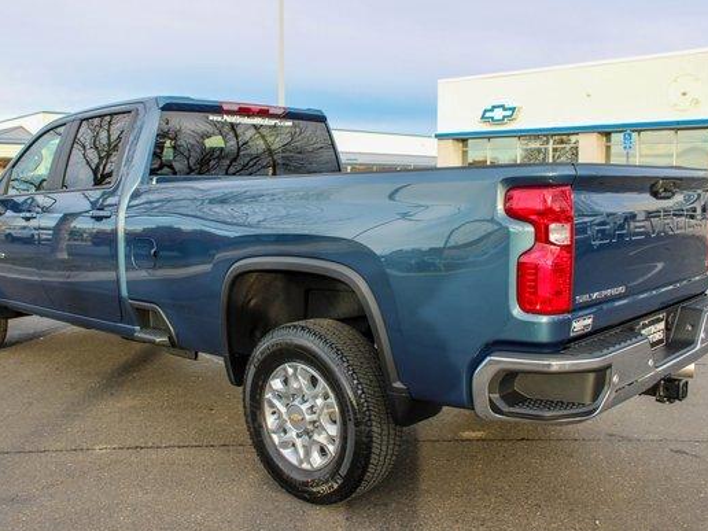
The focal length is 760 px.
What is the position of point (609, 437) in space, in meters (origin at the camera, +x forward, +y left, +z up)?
(4.48, -1.48, -0.99)

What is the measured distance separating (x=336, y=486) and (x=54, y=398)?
8.75 feet

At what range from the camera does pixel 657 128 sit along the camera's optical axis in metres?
25.3

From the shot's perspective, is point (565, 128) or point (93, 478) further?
point (565, 128)

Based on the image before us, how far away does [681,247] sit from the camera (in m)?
3.77

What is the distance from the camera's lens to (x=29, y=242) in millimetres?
5362

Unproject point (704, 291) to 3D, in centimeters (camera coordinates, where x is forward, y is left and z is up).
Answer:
(422, -190, -14)

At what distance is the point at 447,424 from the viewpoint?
471cm

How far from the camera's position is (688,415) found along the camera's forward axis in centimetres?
488

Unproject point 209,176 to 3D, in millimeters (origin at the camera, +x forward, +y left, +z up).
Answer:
(4851, 924, 569)

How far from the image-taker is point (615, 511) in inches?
138

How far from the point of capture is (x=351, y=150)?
2714 inches

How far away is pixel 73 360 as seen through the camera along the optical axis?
627 centimetres

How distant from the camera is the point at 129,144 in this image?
4730 millimetres

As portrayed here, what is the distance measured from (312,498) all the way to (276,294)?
1125 mm

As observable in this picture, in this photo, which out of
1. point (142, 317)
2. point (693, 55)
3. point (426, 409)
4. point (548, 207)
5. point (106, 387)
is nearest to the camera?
point (548, 207)

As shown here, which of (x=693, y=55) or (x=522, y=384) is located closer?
(x=522, y=384)

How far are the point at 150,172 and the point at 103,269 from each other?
676 mm

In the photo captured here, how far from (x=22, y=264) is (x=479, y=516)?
3765mm

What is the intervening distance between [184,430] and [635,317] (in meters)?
2.65

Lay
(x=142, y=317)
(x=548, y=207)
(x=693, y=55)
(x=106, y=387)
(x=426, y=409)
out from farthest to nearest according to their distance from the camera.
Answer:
(x=693, y=55), (x=106, y=387), (x=142, y=317), (x=426, y=409), (x=548, y=207)

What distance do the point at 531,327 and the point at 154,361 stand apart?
408 cm

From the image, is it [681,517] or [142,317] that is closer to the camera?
[681,517]
